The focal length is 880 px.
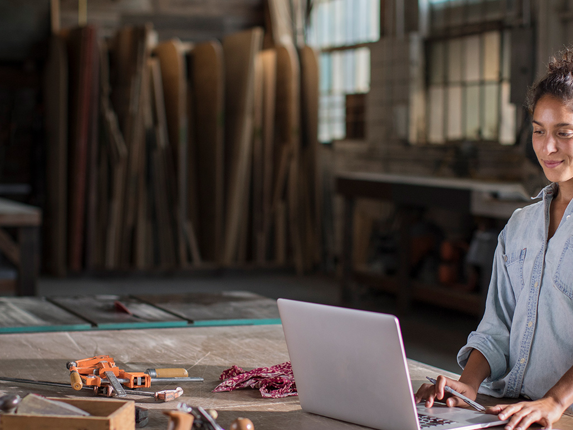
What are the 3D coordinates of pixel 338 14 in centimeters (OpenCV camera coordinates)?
(53, -202, 885)

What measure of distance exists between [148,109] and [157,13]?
1404mm

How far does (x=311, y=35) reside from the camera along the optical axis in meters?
9.18

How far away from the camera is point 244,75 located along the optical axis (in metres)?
8.12

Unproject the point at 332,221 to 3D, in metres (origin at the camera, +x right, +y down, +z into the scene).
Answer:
(0.46, 0.07, 8.80)

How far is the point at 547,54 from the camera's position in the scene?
240 inches

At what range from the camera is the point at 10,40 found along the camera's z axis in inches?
326

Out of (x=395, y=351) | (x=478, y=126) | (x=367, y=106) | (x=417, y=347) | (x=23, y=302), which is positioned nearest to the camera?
(x=395, y=351)

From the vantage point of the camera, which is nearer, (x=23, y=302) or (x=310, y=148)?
(x=23, y=302)

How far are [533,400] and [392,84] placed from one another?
6.08 metres

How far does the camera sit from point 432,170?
7300mm

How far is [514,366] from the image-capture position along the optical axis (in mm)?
2048

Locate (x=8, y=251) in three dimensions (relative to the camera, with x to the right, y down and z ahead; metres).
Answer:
(-1.66, 0.22, 5.15)

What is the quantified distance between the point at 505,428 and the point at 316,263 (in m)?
7.03

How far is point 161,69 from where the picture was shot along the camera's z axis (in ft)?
27.2

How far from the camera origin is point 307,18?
9188mm

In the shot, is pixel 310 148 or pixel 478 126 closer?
pixel 478 126

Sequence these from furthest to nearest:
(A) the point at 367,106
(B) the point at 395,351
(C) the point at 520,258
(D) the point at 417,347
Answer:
(A) the point at 367,106 > (D) the point at 417,347 > (C) the point at 520,258 > (B) the point at 395,351

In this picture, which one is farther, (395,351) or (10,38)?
(10,38)

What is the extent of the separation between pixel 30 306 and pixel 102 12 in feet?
20.6

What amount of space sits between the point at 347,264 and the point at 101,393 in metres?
5.31

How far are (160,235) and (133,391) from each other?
644 centimetres

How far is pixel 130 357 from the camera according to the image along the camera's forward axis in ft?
7.42
